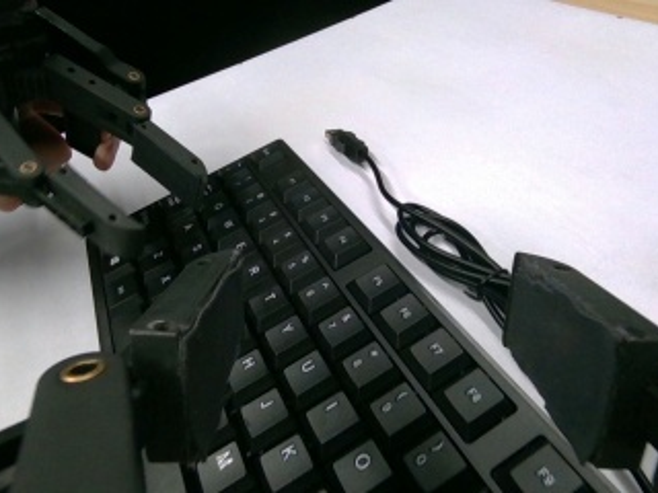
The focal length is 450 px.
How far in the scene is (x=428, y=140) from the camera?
27.5 centimetres

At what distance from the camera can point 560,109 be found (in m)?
0.269

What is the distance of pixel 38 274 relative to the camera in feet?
0.859

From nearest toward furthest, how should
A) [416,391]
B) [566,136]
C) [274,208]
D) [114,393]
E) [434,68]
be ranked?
[114,393]
[416,391]
[274,208]
[566,136]
[434,68]

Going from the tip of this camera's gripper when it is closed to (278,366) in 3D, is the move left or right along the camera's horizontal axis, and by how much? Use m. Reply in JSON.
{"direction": "left", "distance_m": 0.028}

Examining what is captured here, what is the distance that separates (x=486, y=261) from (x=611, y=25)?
265 millimetres

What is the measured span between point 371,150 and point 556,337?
215 mm

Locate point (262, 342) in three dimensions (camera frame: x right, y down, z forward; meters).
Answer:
(-0.026, 0.038, 0.177)

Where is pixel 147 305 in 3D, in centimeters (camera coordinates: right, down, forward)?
(-8.5, 2.7, 20.8)

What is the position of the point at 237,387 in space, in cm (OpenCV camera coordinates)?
(-3.3, 5.0, 16.0)

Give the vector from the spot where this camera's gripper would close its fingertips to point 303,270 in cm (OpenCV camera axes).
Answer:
(-2.0, 0.4, 7.9)

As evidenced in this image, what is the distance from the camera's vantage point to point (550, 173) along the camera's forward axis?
23.2 cm

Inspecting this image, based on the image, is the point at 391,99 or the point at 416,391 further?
the point at 391,99

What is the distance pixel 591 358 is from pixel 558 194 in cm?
17.2

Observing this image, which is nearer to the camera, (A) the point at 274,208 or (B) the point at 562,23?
(A) the point at 274,208

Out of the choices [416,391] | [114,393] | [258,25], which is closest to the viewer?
[114,393]

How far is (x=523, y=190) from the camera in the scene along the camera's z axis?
228mm

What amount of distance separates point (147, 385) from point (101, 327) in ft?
0.518

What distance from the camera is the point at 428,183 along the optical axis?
0.247m

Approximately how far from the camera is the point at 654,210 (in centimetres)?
20.2

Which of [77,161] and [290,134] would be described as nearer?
[290,134]

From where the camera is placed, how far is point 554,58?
31.4cm

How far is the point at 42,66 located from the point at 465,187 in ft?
0.699

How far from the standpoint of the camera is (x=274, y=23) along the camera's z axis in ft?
1.593

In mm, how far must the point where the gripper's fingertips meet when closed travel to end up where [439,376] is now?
56

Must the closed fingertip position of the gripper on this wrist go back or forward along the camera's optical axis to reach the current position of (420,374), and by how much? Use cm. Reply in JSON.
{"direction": "forward", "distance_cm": 3.6}
